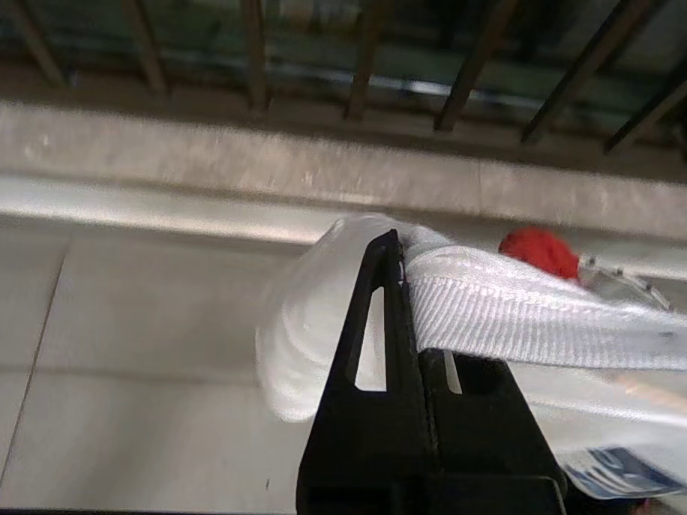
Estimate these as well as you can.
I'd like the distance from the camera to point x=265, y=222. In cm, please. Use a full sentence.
Point x=265, y=222 sits 85.1 centimetres from the camera.
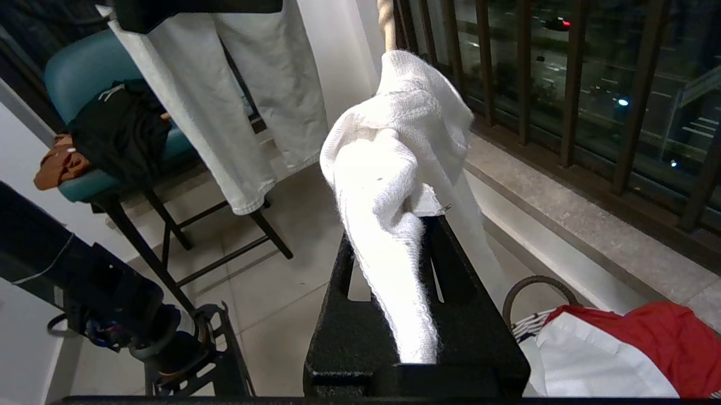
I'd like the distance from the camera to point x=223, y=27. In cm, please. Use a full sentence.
Point x=223, y=27 sits 64.3 centimetres from the camera.
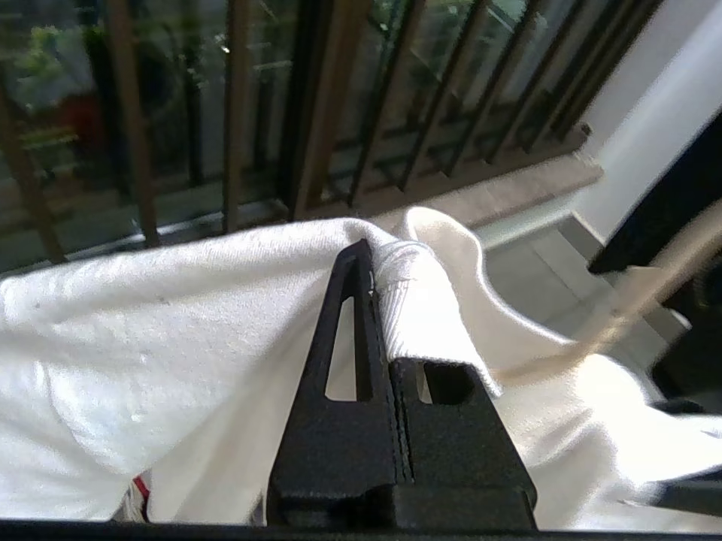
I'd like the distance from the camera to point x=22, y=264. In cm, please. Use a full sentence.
Point x=22, y=264 sits 67.3 centimetres from the camera.
